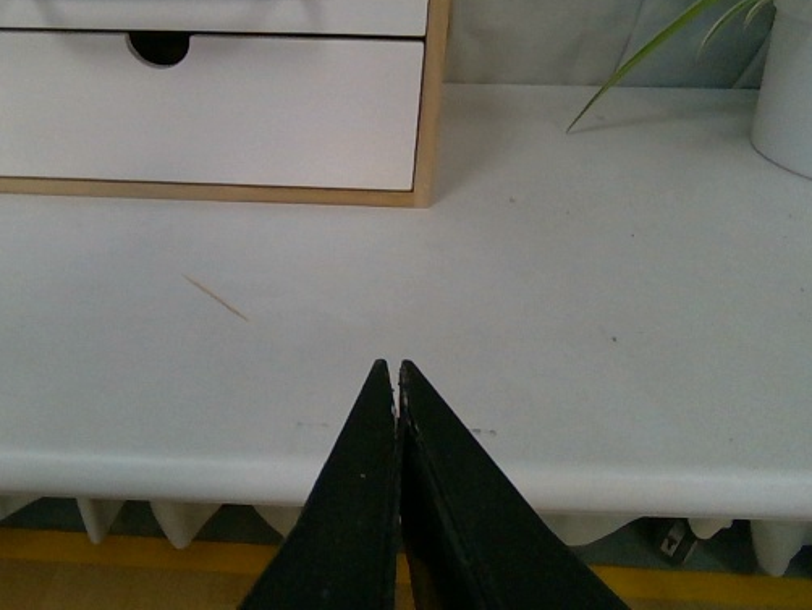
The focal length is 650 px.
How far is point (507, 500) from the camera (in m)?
0.069
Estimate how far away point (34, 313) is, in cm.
34.7
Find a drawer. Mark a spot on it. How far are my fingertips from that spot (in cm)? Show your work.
Where the fingertips would meet: pixel (374, 374), depth ≈ 10.0 cm
Drawer: pixel (253, 109), depth ≈ 40.5 cm
Forward = object depth - fingertip depth = 40.5 - 10.0 = 30.5 cm
Right of the fingertips ≈ -5.2 cm
Down from the fingertips ≈ -9.8 cm
Straight-line distance = √(forward² + right² + down²) = √(30.5² + (-5.2)² + (-9.8)²) = 32.5 cm
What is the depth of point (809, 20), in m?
0.445
